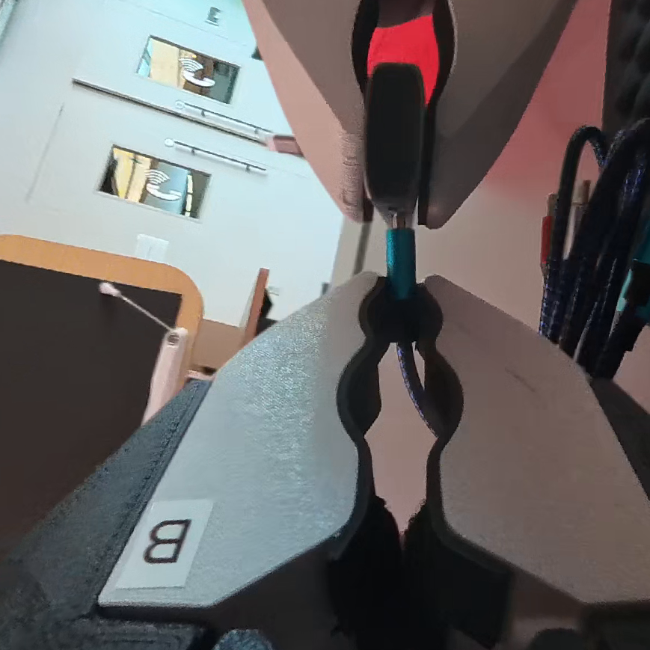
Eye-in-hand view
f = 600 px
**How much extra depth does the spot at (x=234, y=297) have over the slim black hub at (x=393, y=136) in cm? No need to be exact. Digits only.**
500

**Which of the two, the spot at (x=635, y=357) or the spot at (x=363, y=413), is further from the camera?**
spot at (x=635, y=357)

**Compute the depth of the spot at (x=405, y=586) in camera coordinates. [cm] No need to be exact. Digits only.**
9

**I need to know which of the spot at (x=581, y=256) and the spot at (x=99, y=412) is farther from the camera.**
spot at (x=99, y=412)

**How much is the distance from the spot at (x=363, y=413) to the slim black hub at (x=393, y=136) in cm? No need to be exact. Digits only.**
4

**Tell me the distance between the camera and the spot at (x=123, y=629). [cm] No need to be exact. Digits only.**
7

